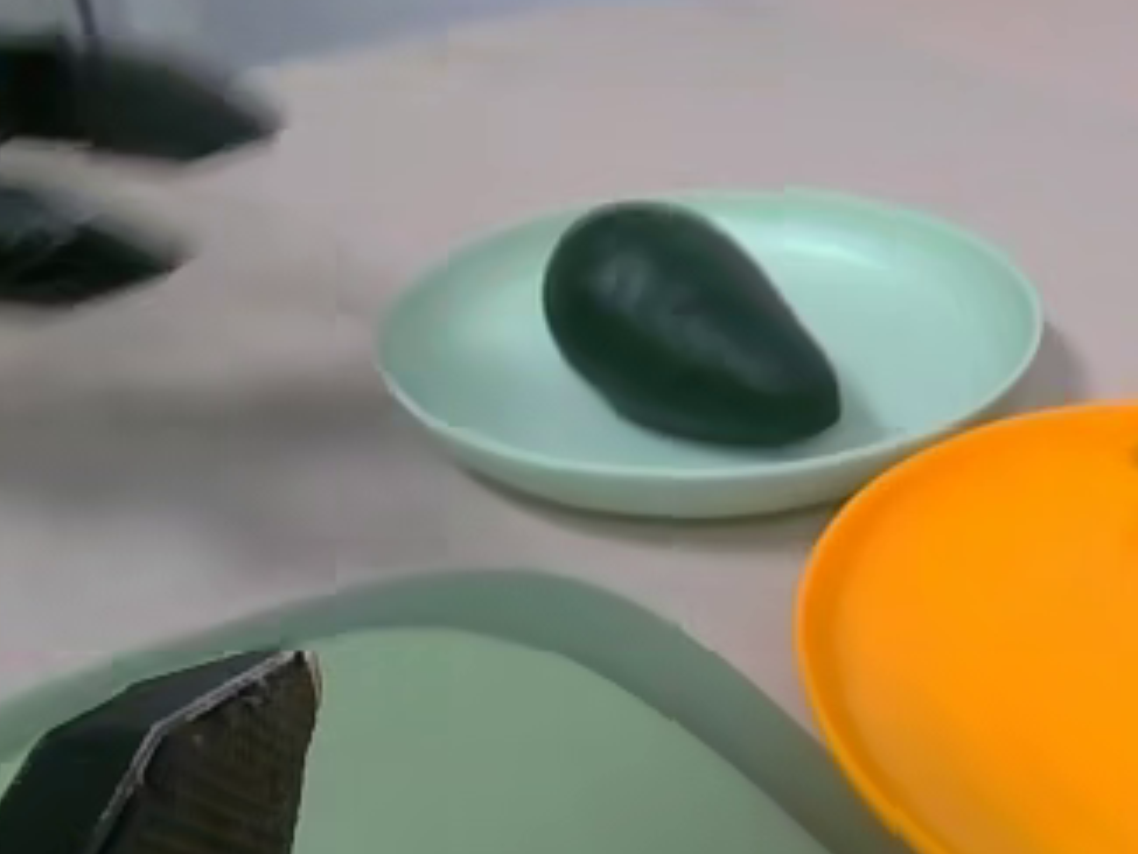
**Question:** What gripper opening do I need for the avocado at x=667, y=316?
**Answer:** 2.1 in.

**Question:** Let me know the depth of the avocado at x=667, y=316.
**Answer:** 14.6 in.

